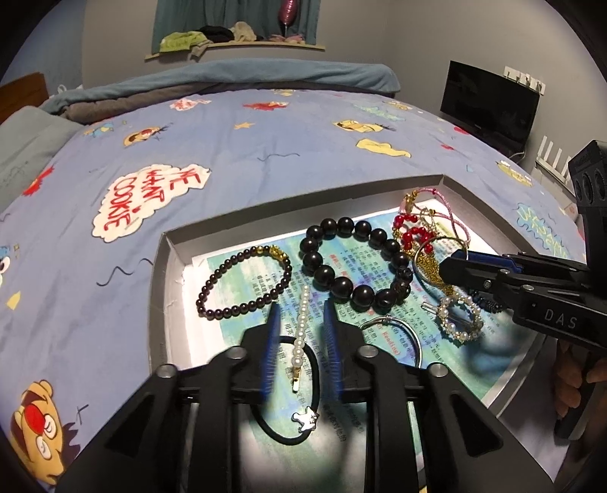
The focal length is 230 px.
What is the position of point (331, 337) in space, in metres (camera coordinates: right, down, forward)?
(0.011, 0.035, 0.089)

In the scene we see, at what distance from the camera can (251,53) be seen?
4.799 ft

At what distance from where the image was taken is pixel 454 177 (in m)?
0.316

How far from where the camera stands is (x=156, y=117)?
0.490m

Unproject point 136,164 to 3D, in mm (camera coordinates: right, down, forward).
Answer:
(-264, -137, 282)

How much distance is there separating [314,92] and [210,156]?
739mm

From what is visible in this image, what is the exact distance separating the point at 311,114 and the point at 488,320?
0.540 meters

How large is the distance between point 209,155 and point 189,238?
199 mm

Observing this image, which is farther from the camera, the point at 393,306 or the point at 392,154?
the point at 392,154

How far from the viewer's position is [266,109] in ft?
1.718

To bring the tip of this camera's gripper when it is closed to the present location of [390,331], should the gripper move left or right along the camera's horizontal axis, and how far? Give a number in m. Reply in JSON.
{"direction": "right", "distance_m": 0.054}

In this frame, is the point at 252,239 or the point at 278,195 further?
the point at 278,195

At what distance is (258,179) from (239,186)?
0.082 feet

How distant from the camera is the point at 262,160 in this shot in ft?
0.948

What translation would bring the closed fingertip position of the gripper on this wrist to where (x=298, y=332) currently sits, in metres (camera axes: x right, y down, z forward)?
(-0.002, 0.012, -0.003)

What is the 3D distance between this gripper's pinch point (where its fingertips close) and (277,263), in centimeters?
5.0

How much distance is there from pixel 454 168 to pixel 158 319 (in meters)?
0.468

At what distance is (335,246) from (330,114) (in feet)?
1.548

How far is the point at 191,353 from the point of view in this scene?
0.383ft

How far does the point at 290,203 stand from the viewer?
0.582ft

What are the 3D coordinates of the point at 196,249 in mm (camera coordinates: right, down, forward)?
(-80, -1, 163)

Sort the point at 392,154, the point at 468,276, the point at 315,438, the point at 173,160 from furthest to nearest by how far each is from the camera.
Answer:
the point at 392,154 > the point at 173,160 > the point at 468,276 > the point at 315,438

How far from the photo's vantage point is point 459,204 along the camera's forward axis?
21.8 cm

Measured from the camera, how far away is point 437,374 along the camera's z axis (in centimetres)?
6.0

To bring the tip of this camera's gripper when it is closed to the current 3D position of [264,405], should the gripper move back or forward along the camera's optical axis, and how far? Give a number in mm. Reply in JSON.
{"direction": "back", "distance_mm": 32}

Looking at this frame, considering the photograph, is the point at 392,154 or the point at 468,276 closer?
the point at 468,276

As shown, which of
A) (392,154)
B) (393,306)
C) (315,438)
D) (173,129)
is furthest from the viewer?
(173,129)
